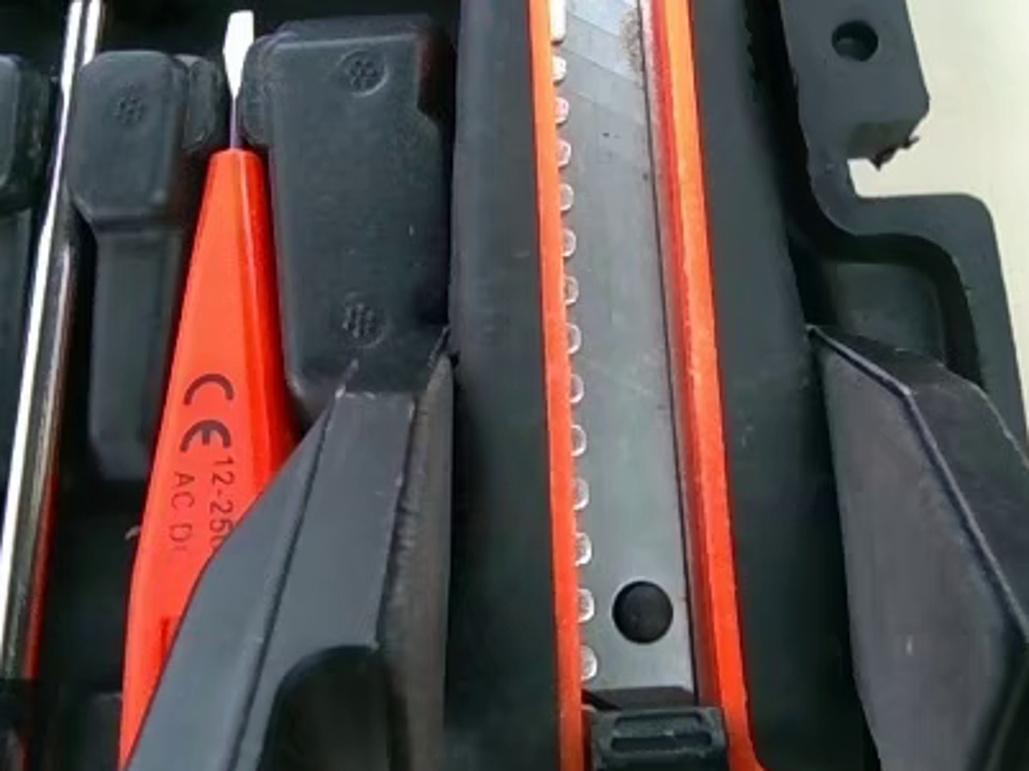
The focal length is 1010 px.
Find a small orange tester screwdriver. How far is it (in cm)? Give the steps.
Location: (229, 423)
Endpoints: (170, 386), (286, 406)
Span in the image = sqrt((286 - 170)^2 + (406 - 386)^2) = 118 px
Actual span ≈ 1.2 cm
Depth = focal length * actual span / span in the image = 1010 * 1.2 / 118 = 10.3 cm
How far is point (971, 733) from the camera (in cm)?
6.2
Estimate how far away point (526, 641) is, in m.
0.081
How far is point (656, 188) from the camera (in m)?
0.097
